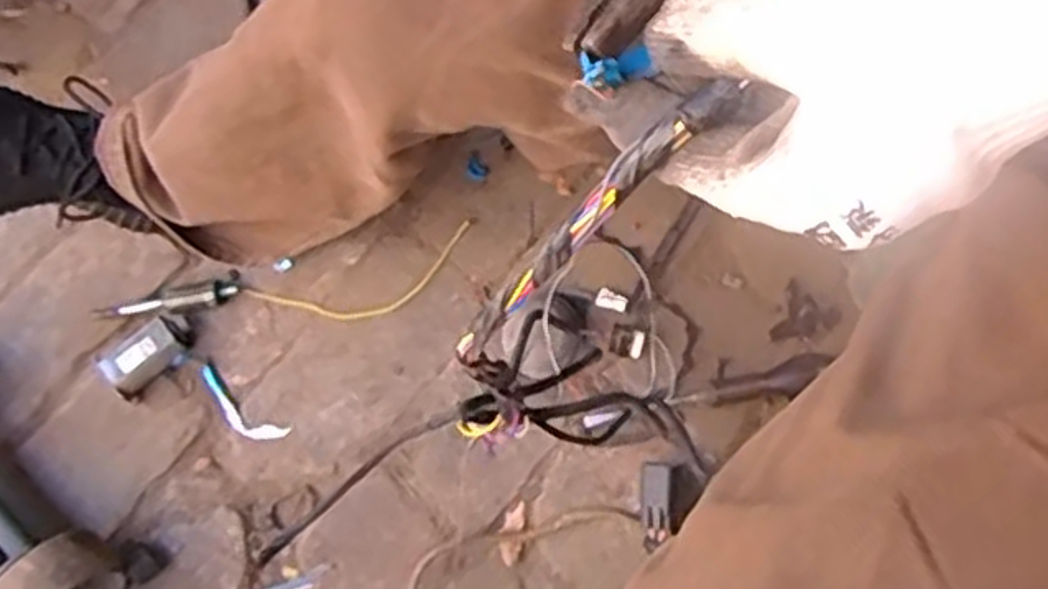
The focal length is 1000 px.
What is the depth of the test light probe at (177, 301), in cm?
84.5
